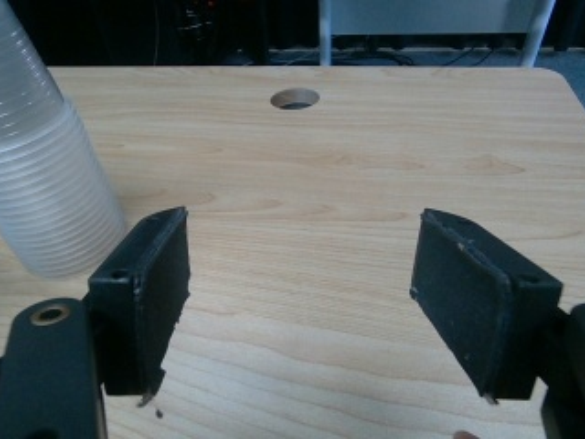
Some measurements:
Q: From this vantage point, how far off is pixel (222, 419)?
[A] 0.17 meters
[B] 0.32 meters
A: [A]
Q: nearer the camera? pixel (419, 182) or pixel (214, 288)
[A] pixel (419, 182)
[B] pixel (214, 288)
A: [B]
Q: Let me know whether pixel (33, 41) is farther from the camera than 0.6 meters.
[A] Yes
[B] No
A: [A]
